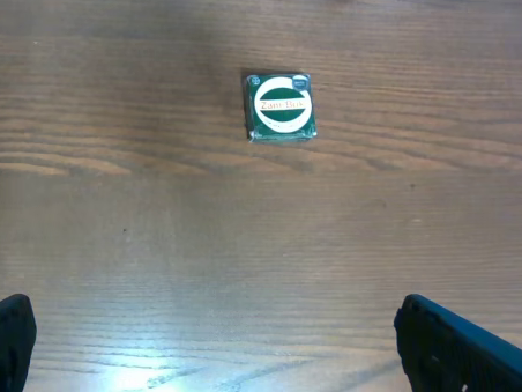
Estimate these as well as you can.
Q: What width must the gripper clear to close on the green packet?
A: 6.5 cm
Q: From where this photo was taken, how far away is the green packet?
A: 36.3 cm
